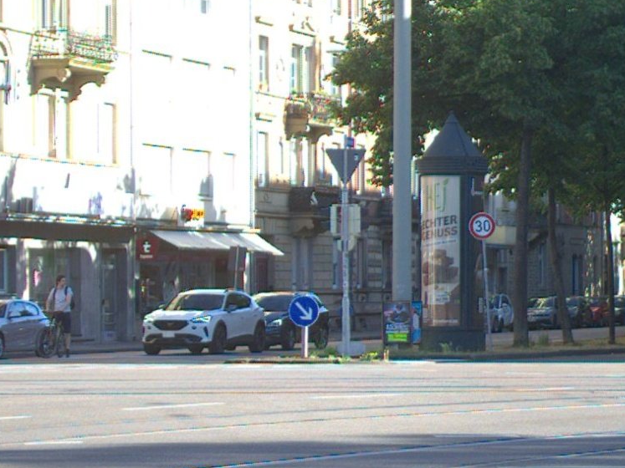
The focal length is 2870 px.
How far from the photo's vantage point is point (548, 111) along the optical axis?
67843 millimetres

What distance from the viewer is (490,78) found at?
2671 inches

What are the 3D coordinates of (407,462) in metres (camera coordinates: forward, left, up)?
(20.54, -0.68, -1.63)

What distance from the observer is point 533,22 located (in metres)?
66.4

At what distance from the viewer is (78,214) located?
79285 millimetres

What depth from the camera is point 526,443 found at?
902 inches

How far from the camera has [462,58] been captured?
68964 millimetres

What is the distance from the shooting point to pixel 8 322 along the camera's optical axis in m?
65.9

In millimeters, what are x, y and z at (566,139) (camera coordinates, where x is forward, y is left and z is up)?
(73529, -6520, 2403)

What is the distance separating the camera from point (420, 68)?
61662 millimetres

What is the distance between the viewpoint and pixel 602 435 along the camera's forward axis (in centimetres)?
2422

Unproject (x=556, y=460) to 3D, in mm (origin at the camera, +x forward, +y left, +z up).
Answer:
(21015, -1795, -1654)
